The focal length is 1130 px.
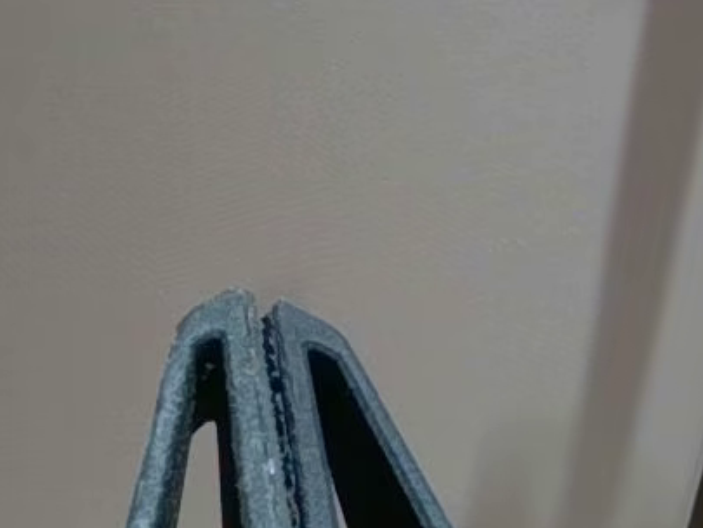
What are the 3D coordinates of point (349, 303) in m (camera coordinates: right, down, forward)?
(-0.003, 0.017, 0.501)

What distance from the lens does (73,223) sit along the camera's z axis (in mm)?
446

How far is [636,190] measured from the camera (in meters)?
0.512

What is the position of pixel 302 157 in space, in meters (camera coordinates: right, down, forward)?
(-0.021, -0.042, 0.460)

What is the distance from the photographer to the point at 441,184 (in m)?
0.484

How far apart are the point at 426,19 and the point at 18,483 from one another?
0.877 feet

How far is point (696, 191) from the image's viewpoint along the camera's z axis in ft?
1.710

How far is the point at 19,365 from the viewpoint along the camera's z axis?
1.544 ft

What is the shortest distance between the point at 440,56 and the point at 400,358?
13.9 cm

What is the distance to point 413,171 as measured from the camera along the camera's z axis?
47.8cm

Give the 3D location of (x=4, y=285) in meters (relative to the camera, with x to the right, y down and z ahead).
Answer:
(-0.142, 0.008, 0.450)

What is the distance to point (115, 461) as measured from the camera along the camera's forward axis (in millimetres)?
509

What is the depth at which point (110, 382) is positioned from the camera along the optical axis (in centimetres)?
48.7

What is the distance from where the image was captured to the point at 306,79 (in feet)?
1.458
